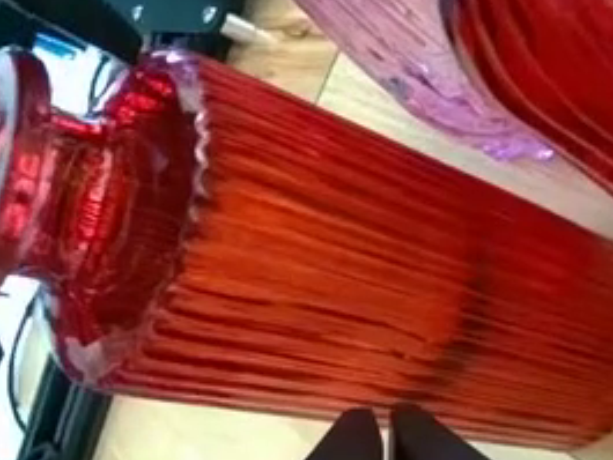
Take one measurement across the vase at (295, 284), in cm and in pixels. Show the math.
Actual span: about 5.3 cm
Edges: (280, 411), (318, 108)
Span in the image = sqrt((318 - 280)^2 + (411 - 108)^2) = 305 px
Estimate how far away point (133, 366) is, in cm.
11.4
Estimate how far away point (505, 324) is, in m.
0.145
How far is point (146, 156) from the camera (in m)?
0.111
